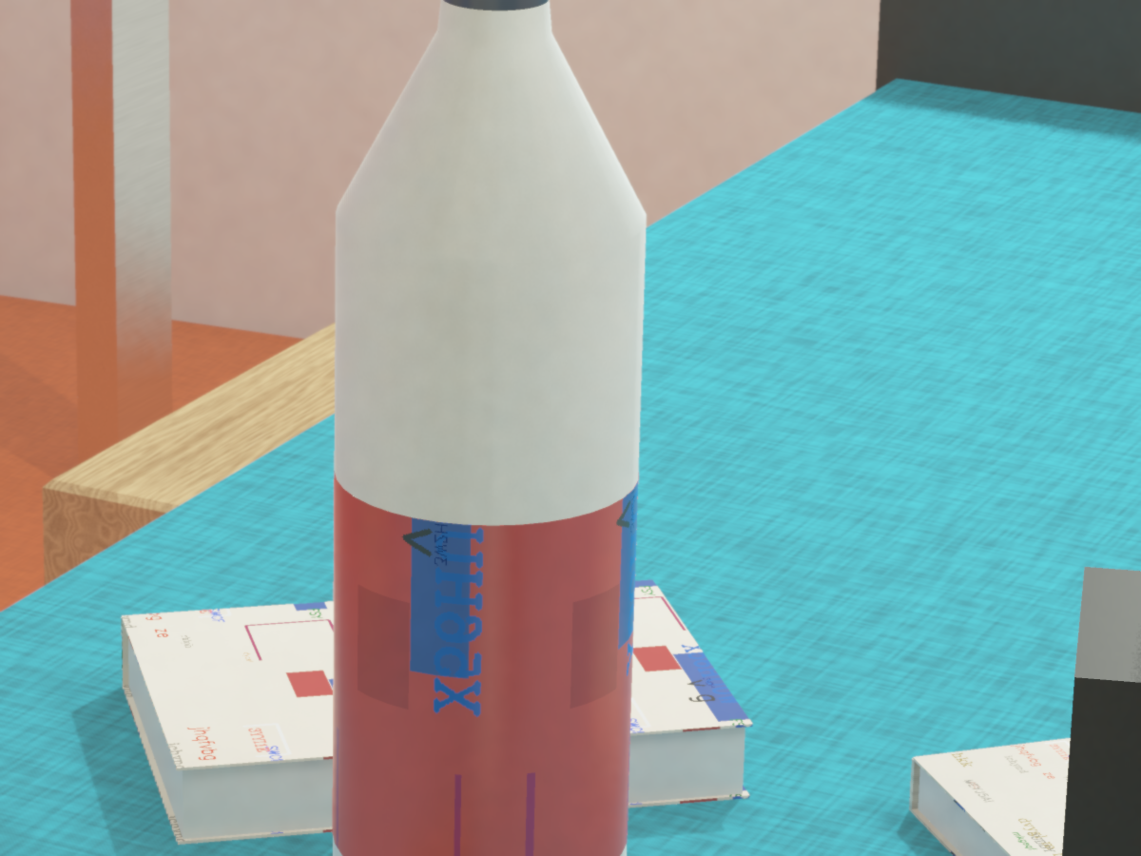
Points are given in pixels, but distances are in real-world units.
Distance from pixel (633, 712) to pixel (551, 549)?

~0.20 metres

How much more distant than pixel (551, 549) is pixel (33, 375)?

It's 2.62 metres deeper.

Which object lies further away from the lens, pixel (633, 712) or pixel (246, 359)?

Probably pixel (246, 359).

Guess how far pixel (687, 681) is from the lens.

I'd say 1.38 metres.

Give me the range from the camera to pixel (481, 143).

Looks like 1.13 metres.

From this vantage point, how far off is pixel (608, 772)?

About 1.20 metres from the camera.

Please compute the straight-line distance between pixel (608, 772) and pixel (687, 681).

Looks like 0.18 metres.

